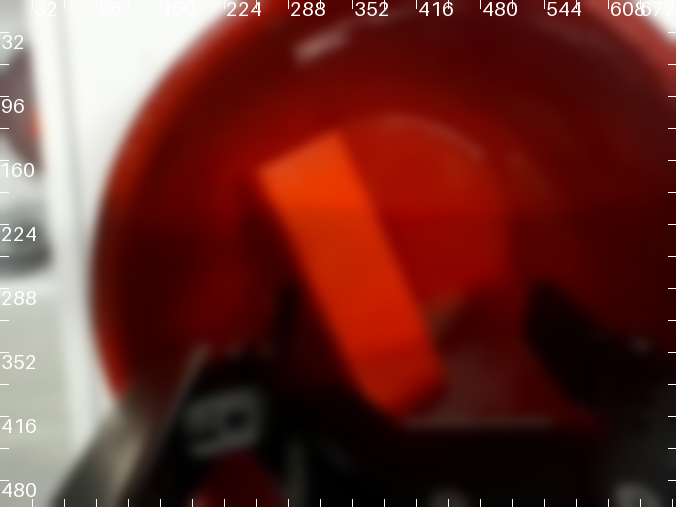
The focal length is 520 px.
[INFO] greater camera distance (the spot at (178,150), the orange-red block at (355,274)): orange-red block at (355,274)
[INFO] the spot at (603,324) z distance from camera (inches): 6
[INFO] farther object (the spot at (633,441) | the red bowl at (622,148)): red bowl at (622,148)
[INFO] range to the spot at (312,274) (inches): 6
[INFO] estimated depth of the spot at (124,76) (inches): 6
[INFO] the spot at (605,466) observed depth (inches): 3
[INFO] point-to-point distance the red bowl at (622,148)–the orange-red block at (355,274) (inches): 3
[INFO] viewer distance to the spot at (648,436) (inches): 3
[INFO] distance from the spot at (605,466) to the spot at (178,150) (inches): 4
